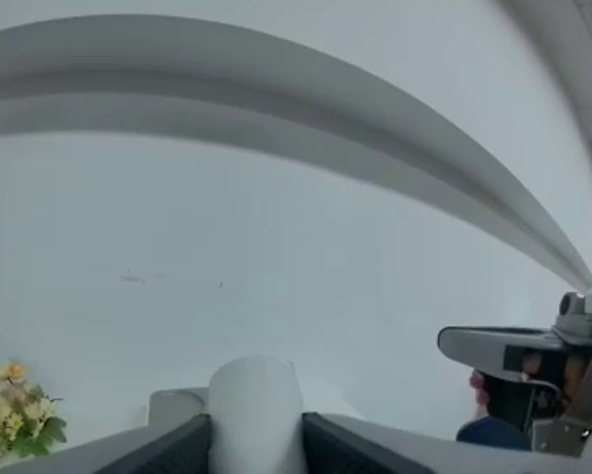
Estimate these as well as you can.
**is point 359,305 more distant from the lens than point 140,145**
Yes

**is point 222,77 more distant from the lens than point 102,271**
Yes

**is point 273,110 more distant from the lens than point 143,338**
Yes

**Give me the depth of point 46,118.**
0.348 m

